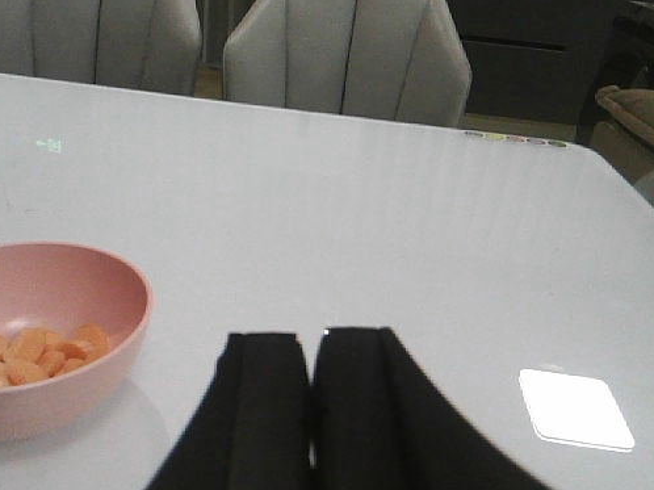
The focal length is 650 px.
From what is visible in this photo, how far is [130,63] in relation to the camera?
1249 millimetres

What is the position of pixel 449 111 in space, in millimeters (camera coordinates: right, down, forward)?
(216, -237, 1141)

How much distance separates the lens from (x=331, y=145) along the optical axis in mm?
769

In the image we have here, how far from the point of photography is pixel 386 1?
119.7 centimetres

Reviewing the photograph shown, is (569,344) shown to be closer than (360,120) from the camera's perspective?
Yes

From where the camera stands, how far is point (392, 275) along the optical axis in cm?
52.0

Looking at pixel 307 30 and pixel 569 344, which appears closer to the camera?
pixel 569 344

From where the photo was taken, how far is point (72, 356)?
1.190 feet

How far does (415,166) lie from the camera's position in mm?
739

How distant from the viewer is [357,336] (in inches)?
4.28

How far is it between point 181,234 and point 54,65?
0.900 metres

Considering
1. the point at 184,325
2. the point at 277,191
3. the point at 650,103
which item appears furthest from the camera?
the point at 650,103

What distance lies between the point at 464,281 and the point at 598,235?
0.610 ft

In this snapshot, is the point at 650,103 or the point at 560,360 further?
the point at 650,103

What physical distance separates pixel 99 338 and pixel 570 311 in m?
0.342

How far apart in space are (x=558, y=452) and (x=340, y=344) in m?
0.313

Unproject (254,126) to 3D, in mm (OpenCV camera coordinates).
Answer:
(-91, -147, 795)

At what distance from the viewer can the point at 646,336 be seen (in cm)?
49.0

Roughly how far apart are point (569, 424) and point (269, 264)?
236 mm

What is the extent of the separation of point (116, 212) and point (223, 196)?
10.3 centimetres

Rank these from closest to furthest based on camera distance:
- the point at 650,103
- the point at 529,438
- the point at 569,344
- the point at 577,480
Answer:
the point at 577,480, the point at 529,438, the point at 569,344, the point at 650,103

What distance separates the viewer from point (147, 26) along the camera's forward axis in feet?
4.004

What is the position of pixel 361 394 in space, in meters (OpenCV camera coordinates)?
(0.005, 0.021, 0.093)
